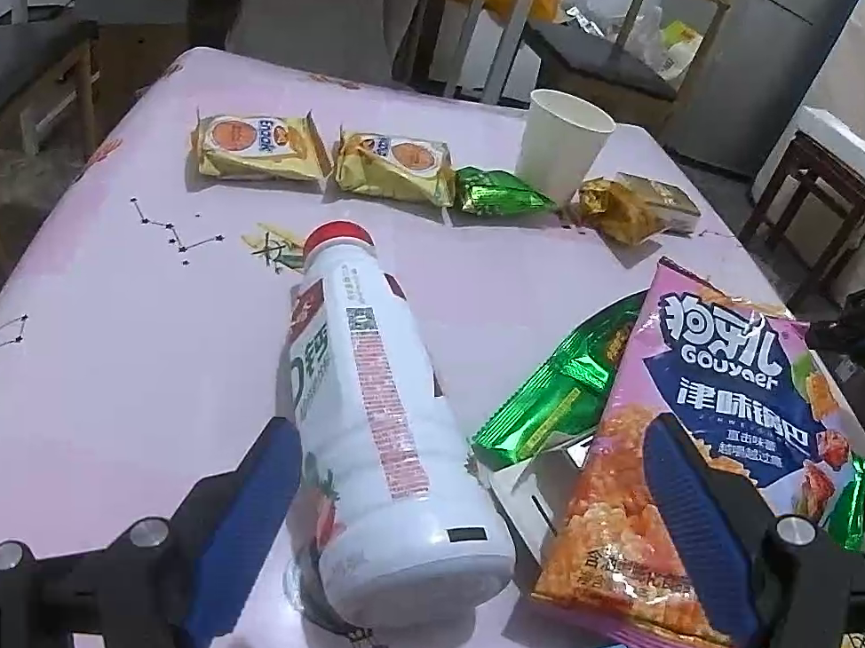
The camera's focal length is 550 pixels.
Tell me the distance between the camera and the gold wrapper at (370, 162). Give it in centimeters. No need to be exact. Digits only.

37

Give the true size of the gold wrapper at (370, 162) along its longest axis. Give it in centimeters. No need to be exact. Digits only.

9

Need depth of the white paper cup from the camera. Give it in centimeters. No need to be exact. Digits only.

39

